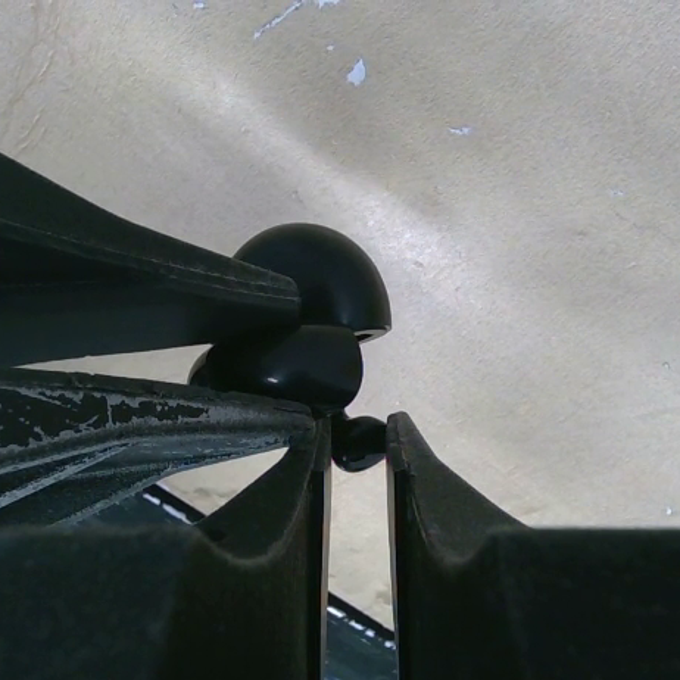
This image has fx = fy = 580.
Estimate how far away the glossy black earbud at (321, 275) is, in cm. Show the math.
Real size ≈ 3.6 cm
Edges: (273, 228), (381, 334)
Apparent size = √((381 - 273)² + (334 - 228)²) = 151 px
Depth = focal length · real size / apparent size = 580 · 3.6 / 151 = 13.8 cm
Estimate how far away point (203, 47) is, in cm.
18.5
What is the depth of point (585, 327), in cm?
21.5
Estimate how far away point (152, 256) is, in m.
0.092
